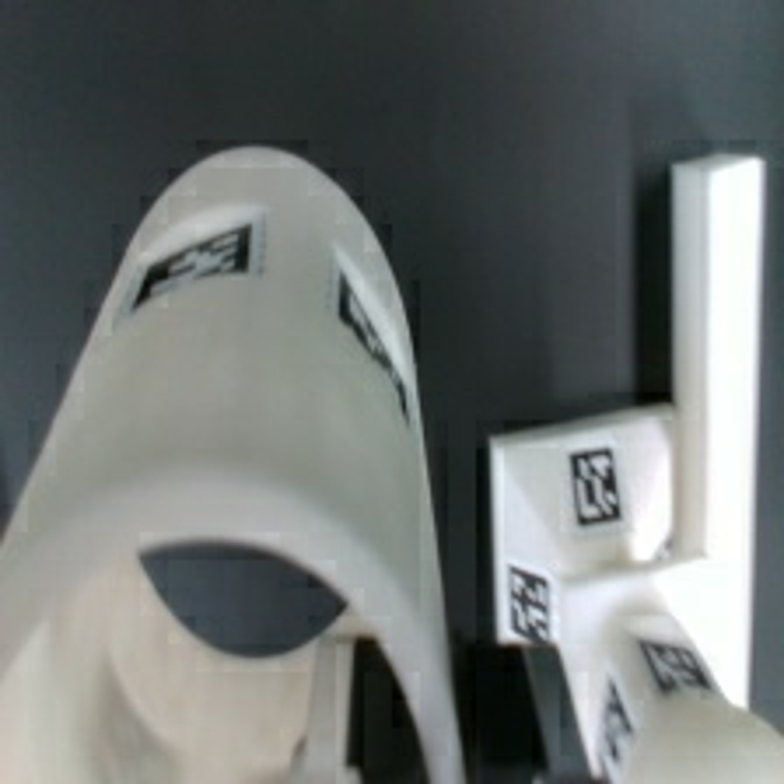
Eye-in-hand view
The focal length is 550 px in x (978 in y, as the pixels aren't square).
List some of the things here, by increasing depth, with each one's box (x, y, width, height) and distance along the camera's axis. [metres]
- white rectangular bar: [672, 154, 91, 550]; 0.224 m
- white plastic lamp base: [490, 158, 294, 626]; 0.248 m

